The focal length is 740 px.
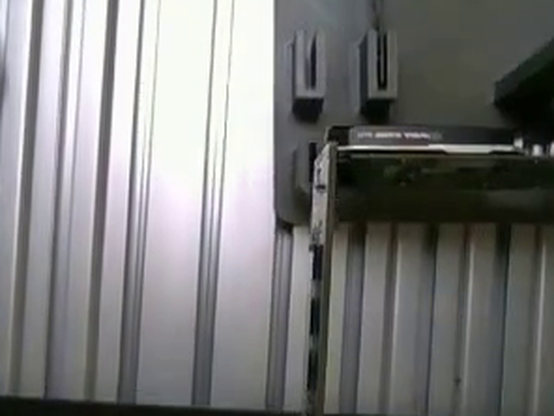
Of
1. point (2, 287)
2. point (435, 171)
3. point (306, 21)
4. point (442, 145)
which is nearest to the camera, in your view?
point (442, 145)

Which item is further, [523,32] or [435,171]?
[523,32]

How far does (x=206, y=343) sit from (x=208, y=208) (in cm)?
7.1

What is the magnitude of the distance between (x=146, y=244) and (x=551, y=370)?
8.98 inches

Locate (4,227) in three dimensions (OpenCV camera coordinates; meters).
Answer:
(-0.143, 0.010, 0.383)

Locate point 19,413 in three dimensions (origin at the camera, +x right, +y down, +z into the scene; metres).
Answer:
(-0.130, 0.103, 0.358)

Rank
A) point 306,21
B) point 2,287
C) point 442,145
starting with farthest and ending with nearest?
point 306,21 → point 2,287 → point 442,145

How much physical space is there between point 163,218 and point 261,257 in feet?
0.18

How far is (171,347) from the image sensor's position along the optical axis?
381 mm

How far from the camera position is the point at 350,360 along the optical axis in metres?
0.39

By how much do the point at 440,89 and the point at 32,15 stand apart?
219 millimetres

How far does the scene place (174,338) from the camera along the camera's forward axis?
38.2 centimetres

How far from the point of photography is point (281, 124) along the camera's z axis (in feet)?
1.30

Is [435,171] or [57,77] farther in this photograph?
[57,77]

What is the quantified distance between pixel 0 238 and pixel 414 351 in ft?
0.74

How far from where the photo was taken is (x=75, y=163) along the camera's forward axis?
0.39 metres

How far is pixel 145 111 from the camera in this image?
1.307ft

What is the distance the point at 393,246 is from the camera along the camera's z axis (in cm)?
40.1

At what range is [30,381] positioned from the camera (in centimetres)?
37.1

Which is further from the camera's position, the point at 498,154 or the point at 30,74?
the point at 30,74

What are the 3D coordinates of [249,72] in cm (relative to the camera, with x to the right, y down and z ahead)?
(-1.5, -7.1, 40.6)

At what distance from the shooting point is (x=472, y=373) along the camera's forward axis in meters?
0.39

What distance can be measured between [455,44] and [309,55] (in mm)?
79
